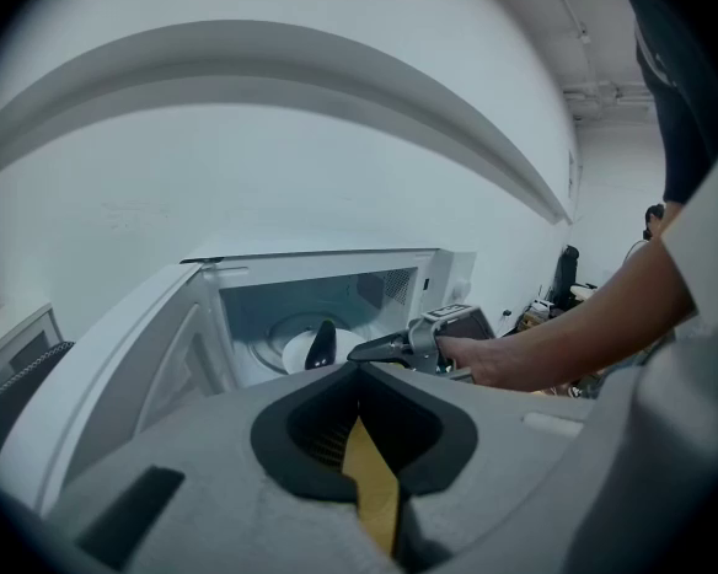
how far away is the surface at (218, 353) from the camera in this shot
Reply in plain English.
The distance from the camera to the surface at (218, 353) is 0.158 m.

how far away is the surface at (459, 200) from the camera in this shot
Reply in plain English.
The distance from the camera to the surface at (459, 200) is 0.718 m.

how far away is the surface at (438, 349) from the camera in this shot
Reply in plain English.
The distance from the camera to the surface at (438, 349) is 0.185 m.

